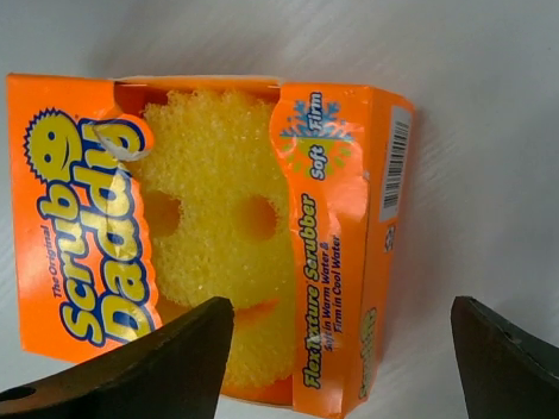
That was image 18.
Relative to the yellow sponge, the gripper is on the right.
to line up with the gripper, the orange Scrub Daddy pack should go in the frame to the right.
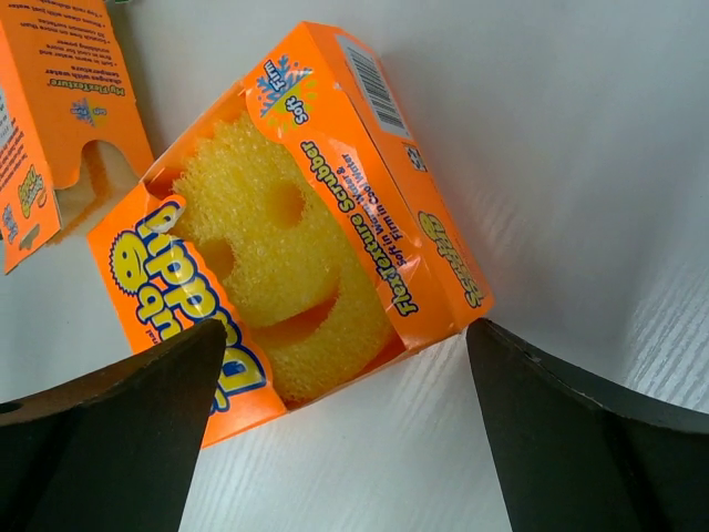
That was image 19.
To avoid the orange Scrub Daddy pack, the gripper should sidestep right.
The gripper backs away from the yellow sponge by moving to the right.
